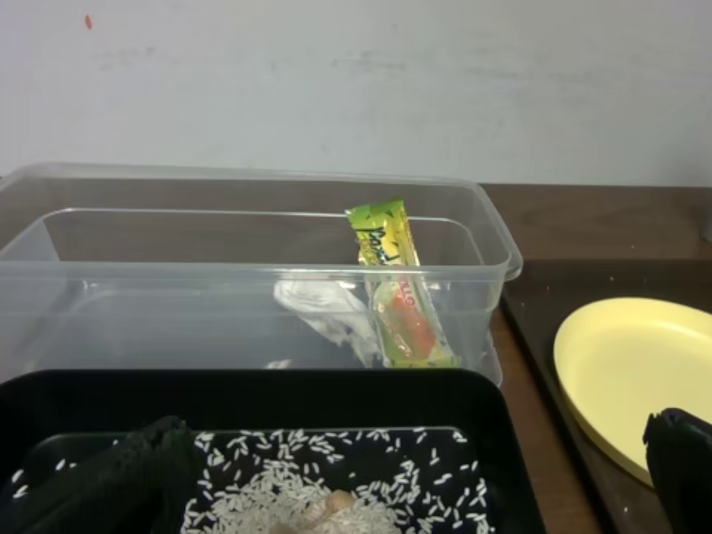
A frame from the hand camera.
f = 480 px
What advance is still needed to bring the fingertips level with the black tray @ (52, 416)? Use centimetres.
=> I'd say 12.4 centimetres.
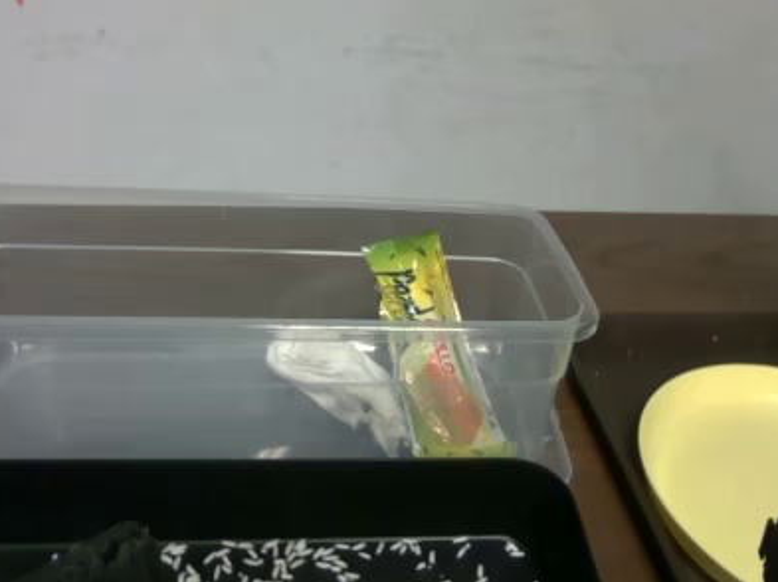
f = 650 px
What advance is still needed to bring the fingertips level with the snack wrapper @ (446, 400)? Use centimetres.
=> I'd say 16.8 centimetres.
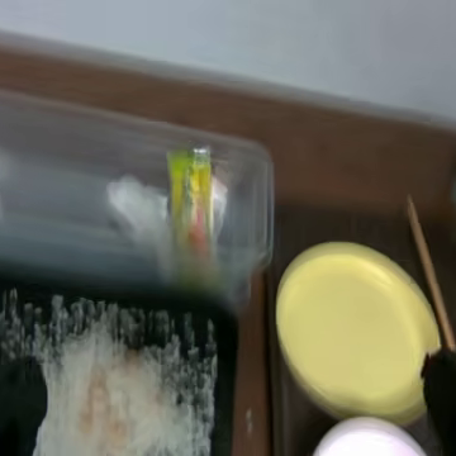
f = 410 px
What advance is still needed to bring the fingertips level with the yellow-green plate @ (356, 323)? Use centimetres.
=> I'd say 28.6 centimetres.
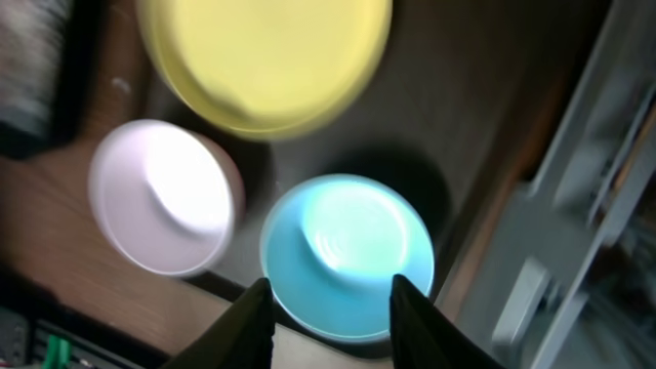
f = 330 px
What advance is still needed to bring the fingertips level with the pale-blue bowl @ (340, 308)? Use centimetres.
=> I'd say 12.3 centimetres.
